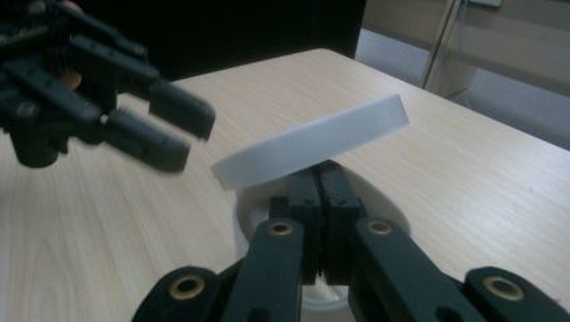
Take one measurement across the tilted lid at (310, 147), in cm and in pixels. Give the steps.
Real size ≈ 1.3 cm
Edges: (302, 124), (317, 163)
Apparent size = sqrt((317 - 302)^2 + (163 - 124)^2) = 42 px
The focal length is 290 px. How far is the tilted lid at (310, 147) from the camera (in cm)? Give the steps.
Depth = focal length * real size / apparent size = 290 * 1.3 / 42 = 9.0 cm
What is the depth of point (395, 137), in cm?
36.9
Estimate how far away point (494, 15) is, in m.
1.33
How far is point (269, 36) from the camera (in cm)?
108.0
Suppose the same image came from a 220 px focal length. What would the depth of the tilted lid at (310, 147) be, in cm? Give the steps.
Depth = focal length * real size / apparent size = 220 * 1.3 / 42 = 6.8 cm
